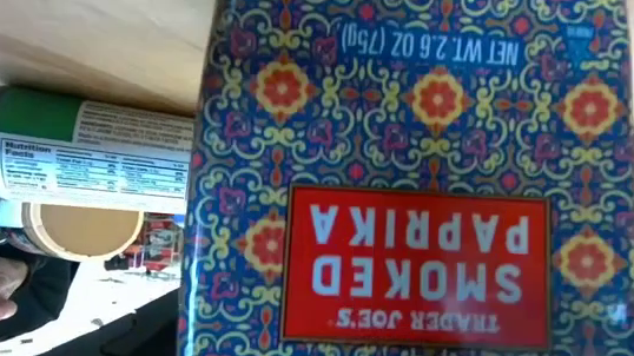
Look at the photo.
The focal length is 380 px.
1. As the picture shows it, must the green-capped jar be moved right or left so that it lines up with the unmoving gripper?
right
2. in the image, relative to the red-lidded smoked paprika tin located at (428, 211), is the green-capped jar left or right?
left
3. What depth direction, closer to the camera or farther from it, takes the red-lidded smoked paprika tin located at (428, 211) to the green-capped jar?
farther
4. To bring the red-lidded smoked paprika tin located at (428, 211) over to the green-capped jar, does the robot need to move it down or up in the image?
up
